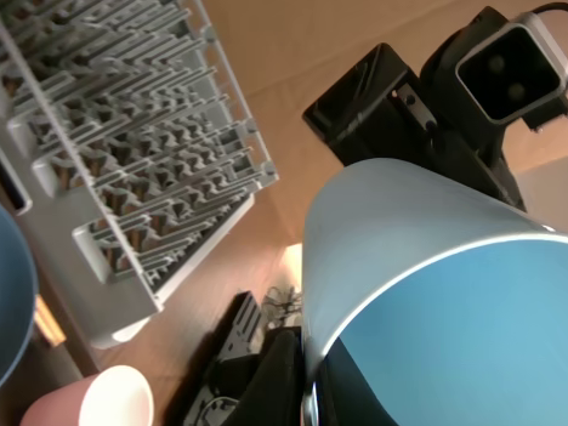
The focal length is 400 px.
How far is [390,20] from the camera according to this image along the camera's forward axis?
32.98 inches

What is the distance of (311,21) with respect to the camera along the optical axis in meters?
0.87

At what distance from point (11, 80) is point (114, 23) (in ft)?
1.00

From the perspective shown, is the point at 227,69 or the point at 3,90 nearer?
the point at 3,90

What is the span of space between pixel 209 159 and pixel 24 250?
44.0 cm

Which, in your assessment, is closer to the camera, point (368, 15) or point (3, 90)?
point (3, 90)

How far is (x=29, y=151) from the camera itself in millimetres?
371

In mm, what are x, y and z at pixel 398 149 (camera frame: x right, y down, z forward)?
(72, -39, 241)

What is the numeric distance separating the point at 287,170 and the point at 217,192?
310 millimetres

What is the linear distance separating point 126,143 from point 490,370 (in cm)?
54.2

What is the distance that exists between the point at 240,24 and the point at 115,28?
1.174ft

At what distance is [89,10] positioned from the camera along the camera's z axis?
55.9 cm

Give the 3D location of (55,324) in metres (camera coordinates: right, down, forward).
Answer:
(-0.222, 0.109, 0.395)

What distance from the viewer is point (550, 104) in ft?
0.66

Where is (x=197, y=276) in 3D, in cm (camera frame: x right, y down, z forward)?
(-13.8, 10.1, 64.4)

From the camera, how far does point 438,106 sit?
0.24m

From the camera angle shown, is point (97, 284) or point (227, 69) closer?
point (97, 284)

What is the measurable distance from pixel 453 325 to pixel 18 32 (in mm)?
544

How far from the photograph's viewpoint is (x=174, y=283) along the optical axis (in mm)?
541

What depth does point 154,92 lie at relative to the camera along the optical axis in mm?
660

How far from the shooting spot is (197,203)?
0.68m

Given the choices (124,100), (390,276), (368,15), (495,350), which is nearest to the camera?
(390,276)

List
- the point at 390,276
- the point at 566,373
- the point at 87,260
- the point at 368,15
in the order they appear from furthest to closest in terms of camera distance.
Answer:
the point at 368,15
the point at 87,260
the point at 566,373
the point at 390,276
